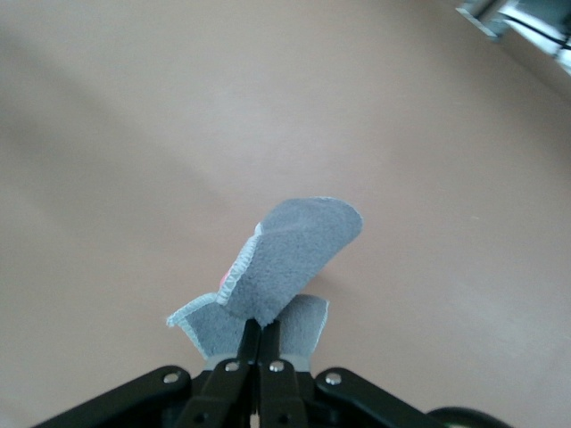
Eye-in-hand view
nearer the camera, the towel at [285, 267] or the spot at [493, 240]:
towel at [285, 267]
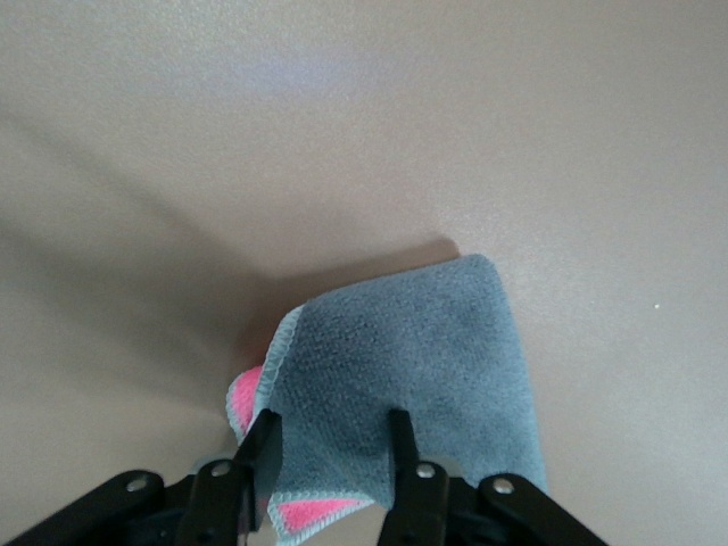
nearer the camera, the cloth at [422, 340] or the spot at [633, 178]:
cloth at [422, 340]
